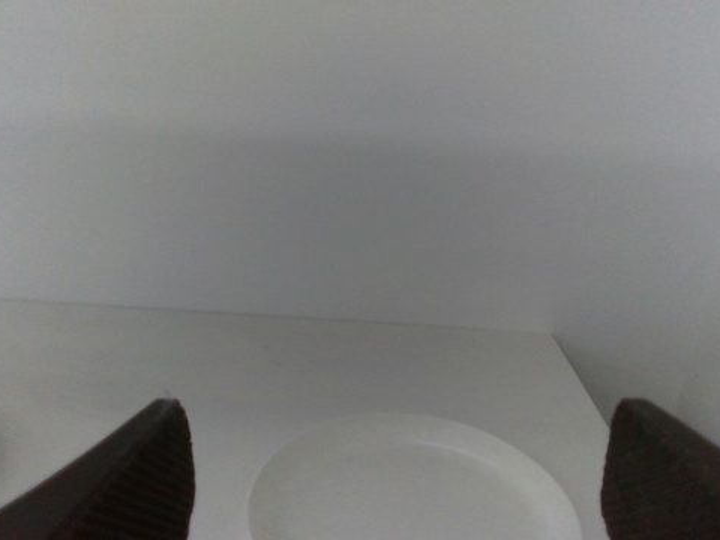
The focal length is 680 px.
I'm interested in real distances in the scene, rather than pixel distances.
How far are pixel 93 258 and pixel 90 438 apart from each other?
249 mm

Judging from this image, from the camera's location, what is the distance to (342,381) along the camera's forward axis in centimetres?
56.0

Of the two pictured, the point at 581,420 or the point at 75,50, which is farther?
the point at 75,50

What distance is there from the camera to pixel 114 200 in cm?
64.0

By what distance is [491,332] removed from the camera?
0.678 meters

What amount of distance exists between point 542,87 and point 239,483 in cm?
41.7

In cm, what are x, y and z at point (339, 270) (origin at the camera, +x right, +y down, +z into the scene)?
(-2.0, 0.1, 66.4)

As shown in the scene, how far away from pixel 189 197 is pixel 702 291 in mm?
509

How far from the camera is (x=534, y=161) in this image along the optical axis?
625 millimetres

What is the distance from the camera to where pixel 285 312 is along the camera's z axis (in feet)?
2.231

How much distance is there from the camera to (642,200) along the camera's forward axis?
640mm

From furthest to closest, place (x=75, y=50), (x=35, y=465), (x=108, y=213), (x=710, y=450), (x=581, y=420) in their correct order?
(x=108, y=213) → (x=75, y=50) → (x=581, y=420) → (x=35, y=465) → (x=710, y=450)

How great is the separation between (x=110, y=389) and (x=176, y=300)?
170 millimetres

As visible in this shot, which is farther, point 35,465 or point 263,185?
point 263,185

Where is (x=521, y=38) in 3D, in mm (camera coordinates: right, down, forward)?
(139, -200, 587)

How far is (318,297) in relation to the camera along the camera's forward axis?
675 millimetres

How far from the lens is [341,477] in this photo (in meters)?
0.429
